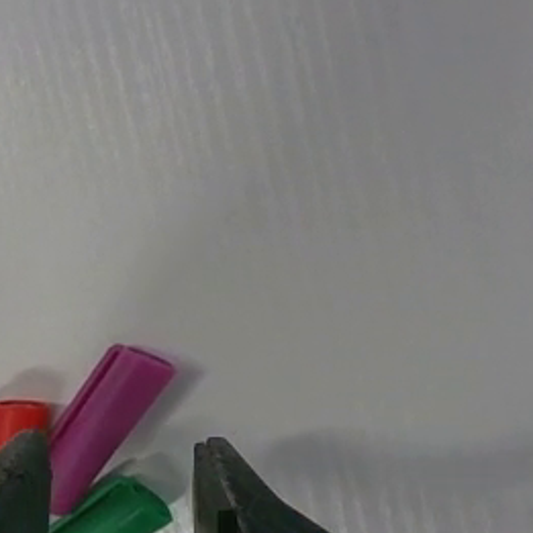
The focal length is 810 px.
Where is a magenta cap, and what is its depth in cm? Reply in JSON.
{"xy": [129, 374], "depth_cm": 16.7}
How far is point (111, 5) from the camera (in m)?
0.163
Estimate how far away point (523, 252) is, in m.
0.158
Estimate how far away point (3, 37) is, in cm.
16.8
